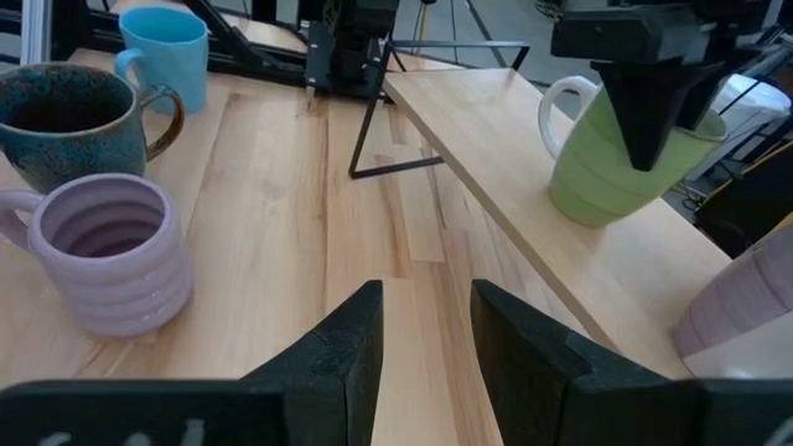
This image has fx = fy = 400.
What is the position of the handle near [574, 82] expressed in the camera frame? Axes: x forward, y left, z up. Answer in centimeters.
(31.9, -14.4, 11.5)

